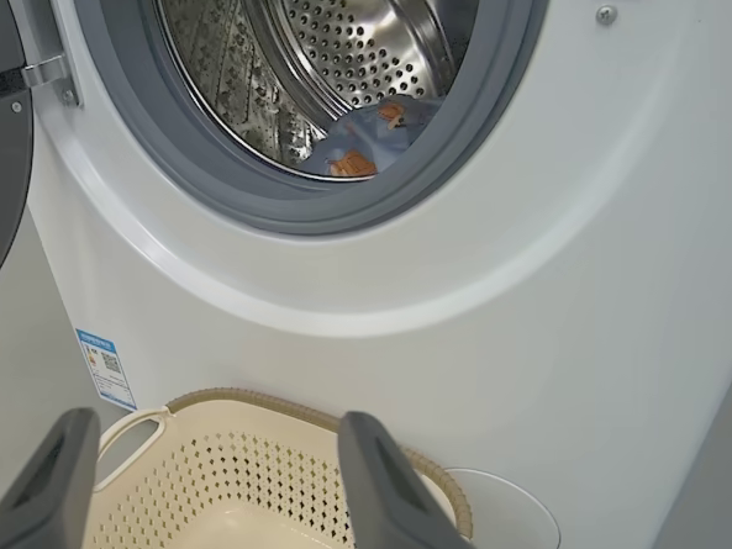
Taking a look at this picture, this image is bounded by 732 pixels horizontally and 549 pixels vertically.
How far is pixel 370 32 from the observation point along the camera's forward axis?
27.10 inches

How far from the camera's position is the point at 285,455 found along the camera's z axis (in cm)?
53.0

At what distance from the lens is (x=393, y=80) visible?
70.5cm

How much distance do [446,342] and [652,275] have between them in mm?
122

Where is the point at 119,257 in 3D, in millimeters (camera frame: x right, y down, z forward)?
(-218, -17, 517)

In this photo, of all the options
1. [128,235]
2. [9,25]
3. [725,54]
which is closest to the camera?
[725,54]

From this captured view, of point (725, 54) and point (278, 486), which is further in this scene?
point (278, 486)

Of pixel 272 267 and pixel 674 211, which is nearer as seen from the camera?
pixel 674 211

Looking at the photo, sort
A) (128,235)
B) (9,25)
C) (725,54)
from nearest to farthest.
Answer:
1. (725,54)
2. (9,25)
3. (128,235)

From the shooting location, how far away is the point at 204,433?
0.530 metres

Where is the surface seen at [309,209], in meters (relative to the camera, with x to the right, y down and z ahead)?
(-0.039, -0.045, 0.432)

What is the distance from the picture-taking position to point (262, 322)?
1.588 feet

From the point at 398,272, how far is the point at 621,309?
129mm

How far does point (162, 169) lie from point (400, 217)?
19.6 centimetres

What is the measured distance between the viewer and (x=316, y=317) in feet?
1.545

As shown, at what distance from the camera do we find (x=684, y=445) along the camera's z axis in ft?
1.253

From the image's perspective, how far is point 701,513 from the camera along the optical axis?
58.7 cm

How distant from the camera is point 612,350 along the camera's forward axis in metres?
0.372

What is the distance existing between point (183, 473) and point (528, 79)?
411 millimetres

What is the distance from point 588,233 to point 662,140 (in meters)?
0.055

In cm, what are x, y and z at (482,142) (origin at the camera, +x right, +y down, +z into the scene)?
(6.0, -7.1, 36.8)

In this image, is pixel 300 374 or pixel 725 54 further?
pixel 300 374

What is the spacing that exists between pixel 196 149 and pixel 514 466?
1.071 feet
